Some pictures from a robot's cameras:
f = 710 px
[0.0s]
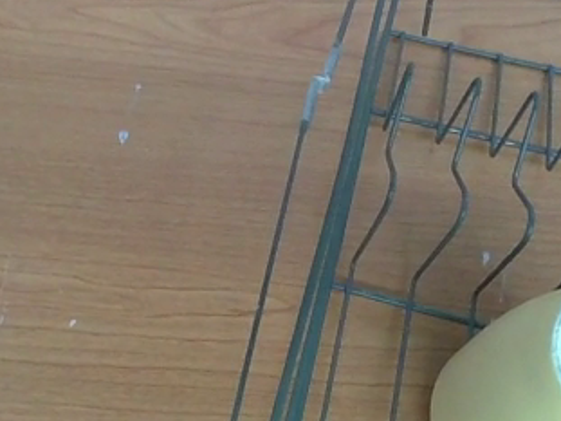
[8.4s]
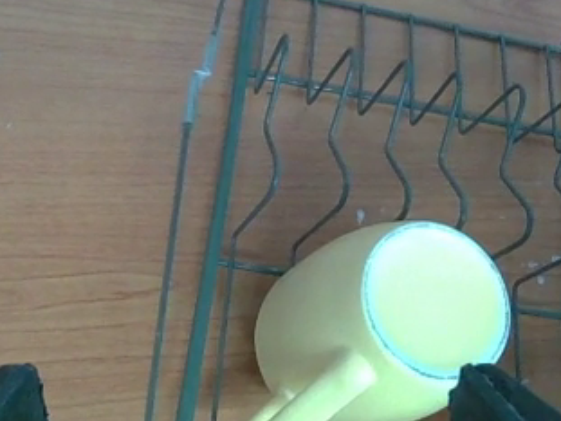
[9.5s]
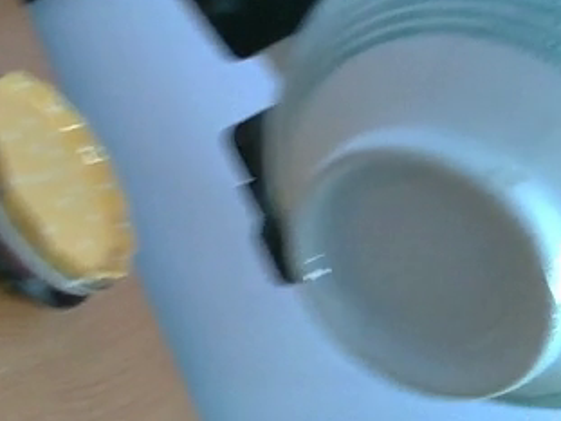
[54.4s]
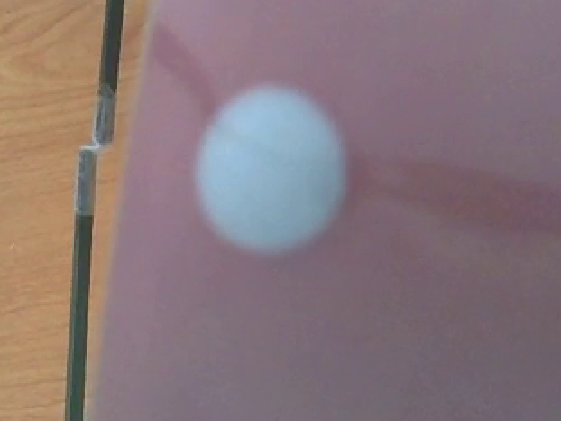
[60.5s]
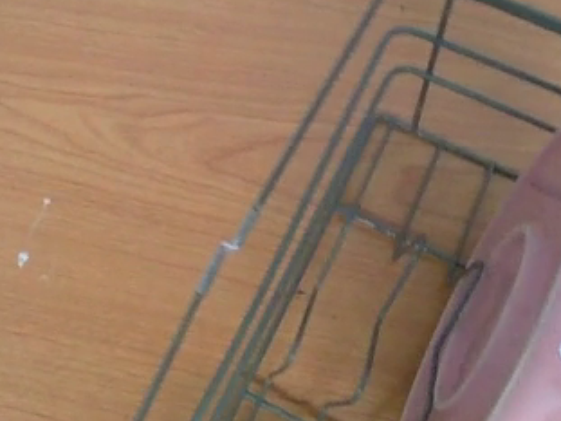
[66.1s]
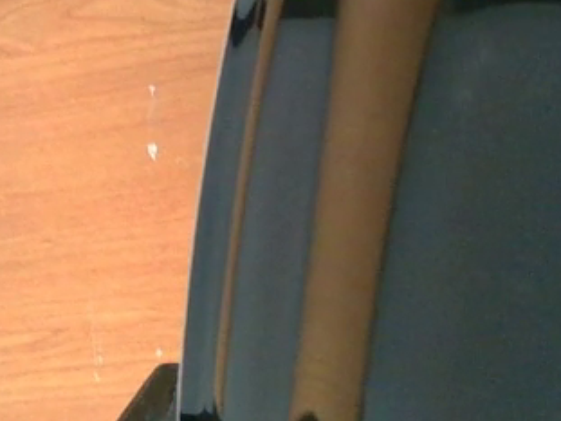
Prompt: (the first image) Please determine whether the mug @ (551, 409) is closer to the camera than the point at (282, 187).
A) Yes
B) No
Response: A) Yes

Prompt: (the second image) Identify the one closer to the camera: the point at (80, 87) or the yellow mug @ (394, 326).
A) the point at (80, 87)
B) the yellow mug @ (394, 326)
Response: B) the yellow mug @ (394, 326)

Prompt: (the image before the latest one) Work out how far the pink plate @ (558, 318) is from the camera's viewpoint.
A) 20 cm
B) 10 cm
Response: A) 20 cm

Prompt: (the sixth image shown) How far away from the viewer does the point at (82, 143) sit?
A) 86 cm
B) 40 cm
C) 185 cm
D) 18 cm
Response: B) 40 cm

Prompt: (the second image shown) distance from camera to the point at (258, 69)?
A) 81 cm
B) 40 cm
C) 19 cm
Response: B) 40 cm

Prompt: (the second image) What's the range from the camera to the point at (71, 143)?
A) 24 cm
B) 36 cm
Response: B) 36 cm

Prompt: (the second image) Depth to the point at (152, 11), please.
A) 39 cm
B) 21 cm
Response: A) 39 cm

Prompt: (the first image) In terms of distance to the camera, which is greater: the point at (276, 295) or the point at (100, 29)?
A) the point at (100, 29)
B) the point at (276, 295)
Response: A) the point at (100, 29)

